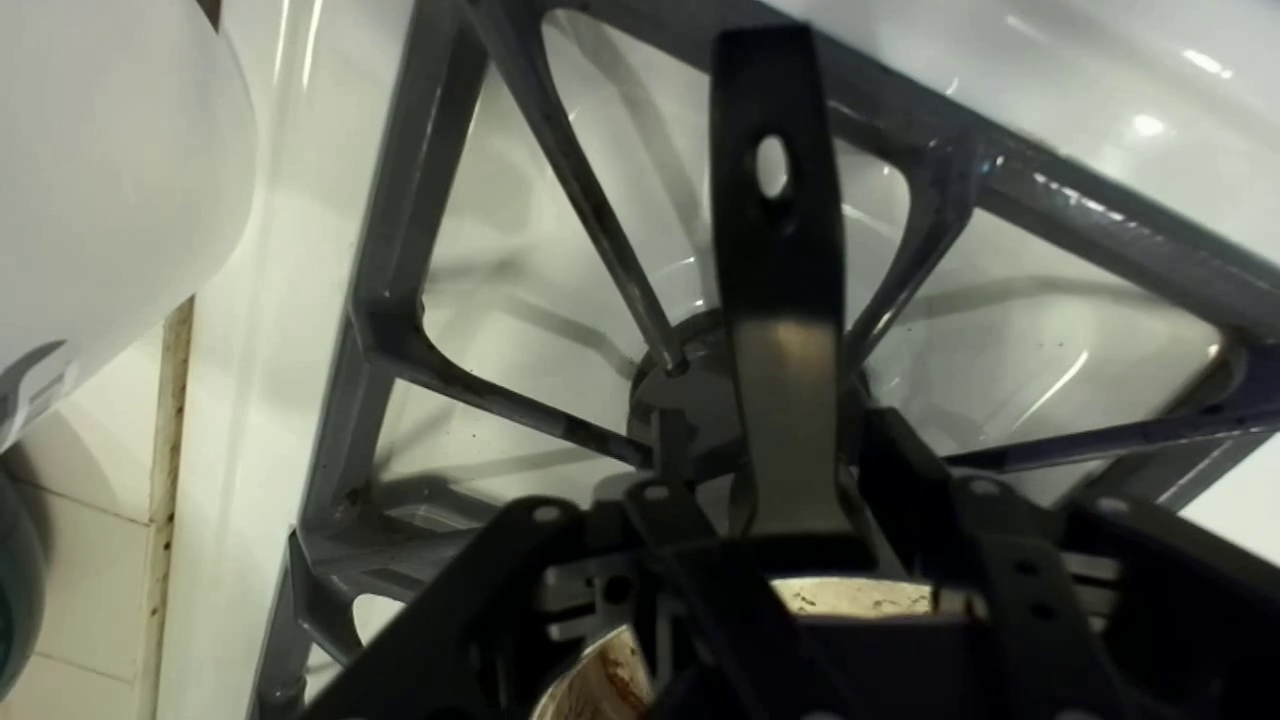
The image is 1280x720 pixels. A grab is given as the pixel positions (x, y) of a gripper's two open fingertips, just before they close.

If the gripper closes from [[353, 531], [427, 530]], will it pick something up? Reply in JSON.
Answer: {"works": false, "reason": "too_narrow"}

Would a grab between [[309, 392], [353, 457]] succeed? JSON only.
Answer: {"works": false, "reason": "misses"}

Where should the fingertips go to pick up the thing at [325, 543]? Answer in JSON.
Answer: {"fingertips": [[342, 484], [407, 575]]}

